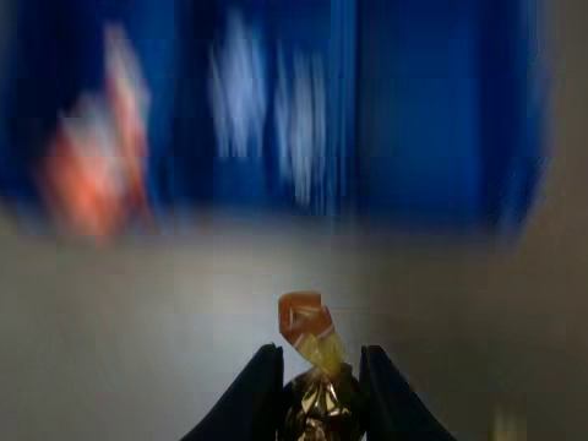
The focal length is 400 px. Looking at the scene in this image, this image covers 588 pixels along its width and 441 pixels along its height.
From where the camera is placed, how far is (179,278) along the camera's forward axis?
26.9 cm

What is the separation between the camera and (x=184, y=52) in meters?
0.254

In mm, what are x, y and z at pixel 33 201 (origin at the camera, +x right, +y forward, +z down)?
(-159, 259, -12)

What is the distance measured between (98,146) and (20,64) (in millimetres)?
63

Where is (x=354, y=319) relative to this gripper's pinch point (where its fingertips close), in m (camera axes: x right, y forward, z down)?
(0.030, 0.152, 0.031)

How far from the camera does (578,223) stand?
241mm

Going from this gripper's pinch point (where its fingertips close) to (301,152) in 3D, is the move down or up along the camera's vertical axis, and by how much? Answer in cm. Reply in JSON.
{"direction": "up", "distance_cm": 7.3}

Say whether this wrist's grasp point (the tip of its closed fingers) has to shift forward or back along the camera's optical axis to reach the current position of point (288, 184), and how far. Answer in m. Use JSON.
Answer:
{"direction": "forward", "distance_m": 0.147}

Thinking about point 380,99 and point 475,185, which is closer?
point 475,185

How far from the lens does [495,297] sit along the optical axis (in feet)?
0.791

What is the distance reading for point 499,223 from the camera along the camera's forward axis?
0.812 ft

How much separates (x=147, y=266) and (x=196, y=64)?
5.31 inches

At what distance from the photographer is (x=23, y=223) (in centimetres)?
28.9

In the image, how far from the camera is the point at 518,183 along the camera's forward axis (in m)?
0.213

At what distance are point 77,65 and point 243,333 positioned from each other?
202 millimetres

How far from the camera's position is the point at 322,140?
247 mm

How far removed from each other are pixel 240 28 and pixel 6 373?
0.269 m

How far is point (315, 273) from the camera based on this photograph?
258 millimetres

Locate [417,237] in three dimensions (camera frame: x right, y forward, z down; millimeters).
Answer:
(80, 253, 11)

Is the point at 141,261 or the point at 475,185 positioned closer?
the point at 475,185

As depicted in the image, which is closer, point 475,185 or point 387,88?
point 475,185

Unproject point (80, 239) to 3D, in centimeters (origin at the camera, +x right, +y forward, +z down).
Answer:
(-14.3, 28.2, 1.3)

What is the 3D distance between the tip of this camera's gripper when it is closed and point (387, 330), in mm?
161

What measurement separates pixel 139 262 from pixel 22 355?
0.096 meters

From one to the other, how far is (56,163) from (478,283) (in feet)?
0.890
